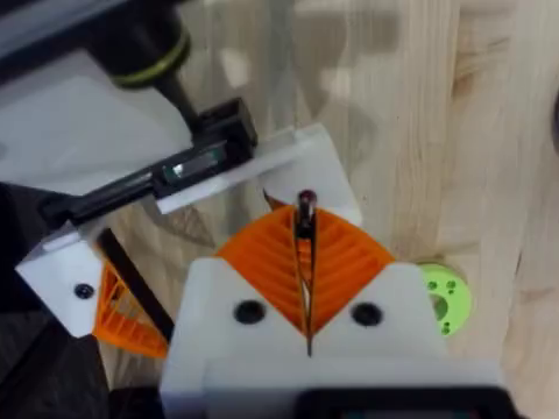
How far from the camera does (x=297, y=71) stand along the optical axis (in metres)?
0.360

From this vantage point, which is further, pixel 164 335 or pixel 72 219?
pixel 164 335

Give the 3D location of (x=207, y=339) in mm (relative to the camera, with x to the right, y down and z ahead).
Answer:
(-21, 39, 129)

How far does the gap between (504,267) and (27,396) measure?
0.446 m

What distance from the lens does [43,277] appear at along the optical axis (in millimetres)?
224

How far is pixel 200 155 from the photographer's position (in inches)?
7.43

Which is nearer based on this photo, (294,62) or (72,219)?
(72,219)

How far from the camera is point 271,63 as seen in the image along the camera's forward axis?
1.172ft

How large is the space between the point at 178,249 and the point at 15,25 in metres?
0.365

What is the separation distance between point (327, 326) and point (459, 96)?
1.004 ft

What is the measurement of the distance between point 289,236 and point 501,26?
29.9cm

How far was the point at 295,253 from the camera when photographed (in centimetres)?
17.0

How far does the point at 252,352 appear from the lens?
0.413 feet

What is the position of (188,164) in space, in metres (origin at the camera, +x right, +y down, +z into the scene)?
(-0.040, -0.020, 0.190)

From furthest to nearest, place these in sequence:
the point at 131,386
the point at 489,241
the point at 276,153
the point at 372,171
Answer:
the point at 131,386 → the point at 489,241 → the point at 372,171 → the point at 276,153

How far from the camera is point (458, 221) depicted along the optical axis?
0.415m

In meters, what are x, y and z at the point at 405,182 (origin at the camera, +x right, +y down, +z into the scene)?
(0.120, -0.026, 0.399)

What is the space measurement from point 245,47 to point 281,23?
0.035 metres

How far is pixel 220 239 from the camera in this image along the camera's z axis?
421 mm

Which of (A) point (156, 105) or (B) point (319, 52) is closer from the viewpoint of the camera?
(A) point (156, 105)

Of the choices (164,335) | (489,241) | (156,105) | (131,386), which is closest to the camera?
(156,105)

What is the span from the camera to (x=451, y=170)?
395 mm
